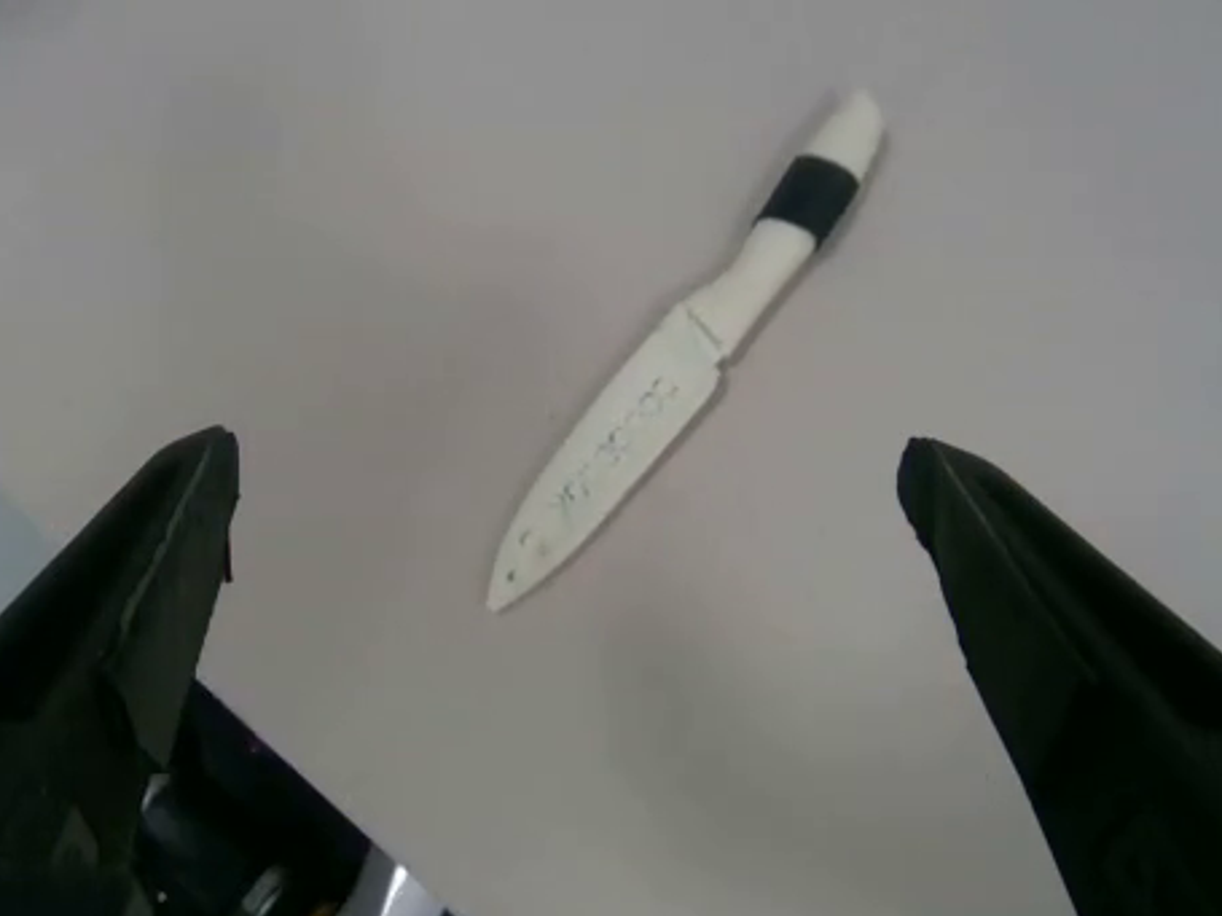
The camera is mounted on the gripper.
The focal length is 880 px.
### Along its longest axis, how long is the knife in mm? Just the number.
225

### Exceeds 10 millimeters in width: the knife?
Yep

